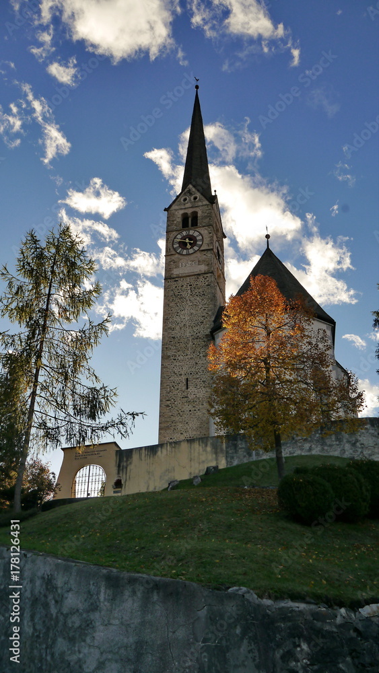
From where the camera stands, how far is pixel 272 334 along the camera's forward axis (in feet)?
61.9

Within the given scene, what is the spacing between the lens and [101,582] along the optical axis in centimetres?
915

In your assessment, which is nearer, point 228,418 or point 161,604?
point 161,604

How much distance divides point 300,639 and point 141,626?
8.53ft

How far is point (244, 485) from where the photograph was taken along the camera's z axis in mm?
18469

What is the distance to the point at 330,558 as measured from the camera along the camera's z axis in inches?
439

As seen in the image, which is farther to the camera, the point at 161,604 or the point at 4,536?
the point at 4,536

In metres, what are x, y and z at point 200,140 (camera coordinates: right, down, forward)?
(0.95, -16.37, 43.72)

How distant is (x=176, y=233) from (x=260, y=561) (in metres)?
29.2

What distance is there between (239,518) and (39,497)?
27.7 feet

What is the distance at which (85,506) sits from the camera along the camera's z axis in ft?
52.8

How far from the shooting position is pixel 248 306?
19469 mm

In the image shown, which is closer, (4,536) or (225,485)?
(4,536)

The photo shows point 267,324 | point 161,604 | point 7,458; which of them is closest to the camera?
point 161,604

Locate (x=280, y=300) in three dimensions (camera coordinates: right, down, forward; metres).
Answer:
(3.37, -1.33, 19.41)

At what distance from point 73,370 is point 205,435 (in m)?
12.4

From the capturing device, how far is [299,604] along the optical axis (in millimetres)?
8828

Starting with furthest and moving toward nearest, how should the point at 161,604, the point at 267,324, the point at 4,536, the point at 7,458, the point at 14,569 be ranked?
the point at 267,324 → the point at 7,458 → the point at 4,536 → the point at 14,569 → the point at 161,604

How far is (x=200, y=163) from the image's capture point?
137 feet

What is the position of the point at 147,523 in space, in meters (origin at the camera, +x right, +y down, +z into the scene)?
(-1.05, 4.61, 12.95)

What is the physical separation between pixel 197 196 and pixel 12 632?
32547 mm

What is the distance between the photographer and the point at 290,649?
27.5 ft

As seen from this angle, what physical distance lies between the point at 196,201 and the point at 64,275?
20.4m
